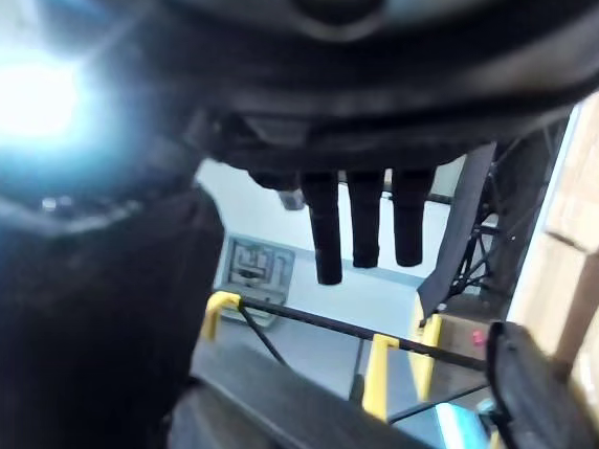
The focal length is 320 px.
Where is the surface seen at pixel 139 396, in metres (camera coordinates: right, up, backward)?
(-0.035, -0.038, -0.070)

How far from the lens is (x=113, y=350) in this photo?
0.064 meters

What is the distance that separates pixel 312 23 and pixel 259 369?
8.4 cm

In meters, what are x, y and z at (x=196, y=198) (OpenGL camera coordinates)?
(-0.022, 0.006, -0.069)

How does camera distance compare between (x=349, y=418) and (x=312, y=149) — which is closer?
(x=312, y=149)

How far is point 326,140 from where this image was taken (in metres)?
0.065

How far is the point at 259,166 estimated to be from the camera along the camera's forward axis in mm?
73

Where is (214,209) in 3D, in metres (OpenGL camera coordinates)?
(-0.020, 0.003, -0.076)

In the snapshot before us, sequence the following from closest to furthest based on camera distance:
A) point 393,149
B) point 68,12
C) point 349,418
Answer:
1. point 68,12
2. point 393,149
3. point 349,418

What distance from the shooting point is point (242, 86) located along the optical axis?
53 millimetres

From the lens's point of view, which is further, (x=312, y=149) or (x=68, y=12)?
(x=312, y=149)

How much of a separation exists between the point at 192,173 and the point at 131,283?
25mm

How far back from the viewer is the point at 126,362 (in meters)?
0.066

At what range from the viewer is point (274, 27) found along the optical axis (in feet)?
0.151

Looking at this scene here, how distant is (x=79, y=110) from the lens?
52mm

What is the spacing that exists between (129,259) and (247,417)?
51mm

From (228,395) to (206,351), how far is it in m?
0.017

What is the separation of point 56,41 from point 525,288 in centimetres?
61.0

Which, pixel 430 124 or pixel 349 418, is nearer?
pixel 430 124

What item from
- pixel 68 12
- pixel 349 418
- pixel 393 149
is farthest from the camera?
pixel 349 418

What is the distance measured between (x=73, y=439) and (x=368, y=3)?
0.091 m

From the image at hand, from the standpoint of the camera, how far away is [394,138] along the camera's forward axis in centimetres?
6.3

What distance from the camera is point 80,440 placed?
0.062 meters
